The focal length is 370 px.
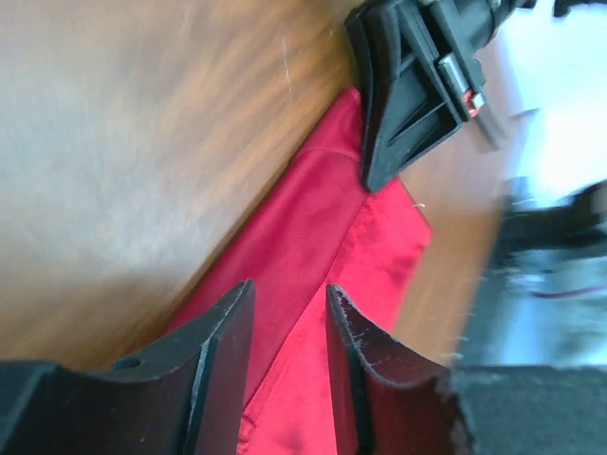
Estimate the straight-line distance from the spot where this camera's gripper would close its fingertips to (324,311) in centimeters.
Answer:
9.4

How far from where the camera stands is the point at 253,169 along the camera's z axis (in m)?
0.211

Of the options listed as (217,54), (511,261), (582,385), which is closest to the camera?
(582,385)

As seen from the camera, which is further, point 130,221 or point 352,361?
point 130,221

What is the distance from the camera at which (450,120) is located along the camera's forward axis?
10.40 inches

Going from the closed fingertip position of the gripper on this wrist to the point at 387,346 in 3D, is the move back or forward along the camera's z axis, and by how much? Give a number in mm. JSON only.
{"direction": "back", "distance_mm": 63}

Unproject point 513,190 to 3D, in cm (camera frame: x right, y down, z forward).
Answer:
(31.6, -6.3, 56.8)

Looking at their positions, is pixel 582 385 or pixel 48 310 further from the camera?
pixel 48 310

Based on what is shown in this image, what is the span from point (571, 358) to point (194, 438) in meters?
0.772

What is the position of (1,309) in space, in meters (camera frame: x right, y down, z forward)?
(-0.108, 0.028, 0.128)

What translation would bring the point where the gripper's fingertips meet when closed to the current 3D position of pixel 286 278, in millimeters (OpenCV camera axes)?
(-5, 3, 69)

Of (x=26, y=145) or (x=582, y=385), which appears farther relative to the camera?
(x=26, y=145)

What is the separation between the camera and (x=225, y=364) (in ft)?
0.299

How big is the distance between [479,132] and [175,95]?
0.415 m

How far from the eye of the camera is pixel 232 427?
10.2cm

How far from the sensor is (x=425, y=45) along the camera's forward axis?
23.6 centimetres

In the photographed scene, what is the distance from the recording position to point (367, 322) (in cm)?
10.1

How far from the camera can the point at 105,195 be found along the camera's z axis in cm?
15.4

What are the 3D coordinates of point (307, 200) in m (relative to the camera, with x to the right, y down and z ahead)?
(-0.001, -0.019, 0.231)

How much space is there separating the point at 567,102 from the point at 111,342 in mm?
816

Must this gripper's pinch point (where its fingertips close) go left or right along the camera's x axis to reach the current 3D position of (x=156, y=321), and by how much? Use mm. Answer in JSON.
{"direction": "left", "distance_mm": 61}

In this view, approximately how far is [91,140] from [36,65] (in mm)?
32

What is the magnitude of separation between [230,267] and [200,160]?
0.187 feet

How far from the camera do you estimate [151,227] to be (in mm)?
167

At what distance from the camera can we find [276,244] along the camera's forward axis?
0.213 metres

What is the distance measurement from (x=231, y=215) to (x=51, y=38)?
0.346 feet

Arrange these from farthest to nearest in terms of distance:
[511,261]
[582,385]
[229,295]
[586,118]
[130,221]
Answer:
[586,118] → [511,261] → [130,221] → [229,295] → [582,385]
